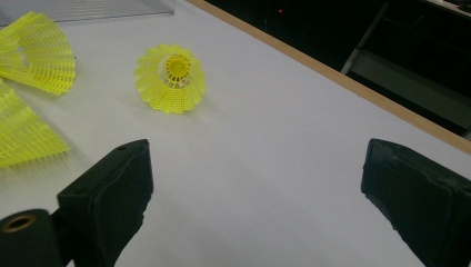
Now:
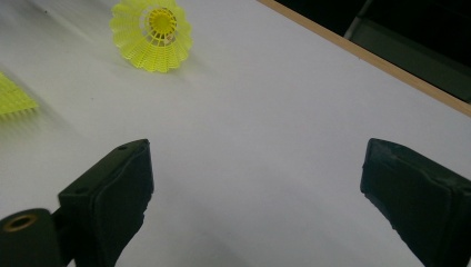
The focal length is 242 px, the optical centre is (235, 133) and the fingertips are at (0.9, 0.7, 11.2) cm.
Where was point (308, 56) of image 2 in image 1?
[309, 94]
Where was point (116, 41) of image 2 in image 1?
[137, 86]
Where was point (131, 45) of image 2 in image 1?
[150, 88]
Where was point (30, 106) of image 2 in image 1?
[63, 149]
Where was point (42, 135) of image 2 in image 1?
[71, 175]
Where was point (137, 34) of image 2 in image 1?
[156, 79]
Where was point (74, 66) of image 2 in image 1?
[101, 110]
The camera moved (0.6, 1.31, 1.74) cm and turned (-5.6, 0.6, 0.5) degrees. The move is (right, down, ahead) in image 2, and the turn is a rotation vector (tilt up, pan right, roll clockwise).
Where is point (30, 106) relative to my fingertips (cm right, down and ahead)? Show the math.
Match in image 1: (63, 149)
Lens distortion: small
Corrected for the turn = (63, 149) rotated by (5.6, -0.6, -0.5) degrees = (60, 127)
Shift in x = 60 − 30 = 30 px
Pixels from centre = 60 − 235 = -175 px
Depth = (focal length × move right − pixels from centre × move ahead) ÷ shift = (242 × 0.6 − (-175) × 1.74) ÷ 30 = (145.2 − (-304.5)) ÷ 30 = 449.7 ÷ 30 = 15.0 cm
Right of the camera = (x − centre x) × depth ÷ focal length = (30 − 235) × 15.0 ÷ 242 = -12.7 cm
Down from the camera = (y − centre y) × depth ÷ focal length = (106 − 133) × 15.0 ÷ 242 = -1.7 cm
From the fingertips = (right, down, depth) − fingertips = (-12.7, -1.7, 15.0) − (0.9, 0.7, 11.2) = (-13.6, -2.4, 3.8) cm
Would closing now pinch that exact spot? no
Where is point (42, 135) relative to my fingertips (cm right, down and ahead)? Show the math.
Match in image 1: (71, 175)
Lens distortion: small
Corrected for the turn = (71, 175) rotated by (5.6, -0.6, -0.5) degrees = (70, 153)
Shift in x = 70 − 42 = 28 px
Pixels from centre = 70 − 235 = -165 px
Depth = (focal length × move right − pixels from centre × move ahead) ÷ shift = (242 × 0.6 − (-165) × 1.74) ÷ 28 = (145.2 − (-287.1)) ÷ 28 = 432.3 ÷ 28 = 15.4 cm
Right of the camera = (x − centre x) × depth ÷ focal length = (42 − 235) × 15.4 ÷ 242 = -12.3 cm
Down from the camera = (y − centre y) × depth ÷ focal length = (135 − 133) × 15.4 ÷ 242 = 0.1 cm
From the fingertips = (right, down, depth) − fingertips = (-12.3, 0.1, 15.4) − (0.9, 0.7, 11.2) = (-13.2, -0.6, 4.2) cm
Would closing now pinch that exact spot? no
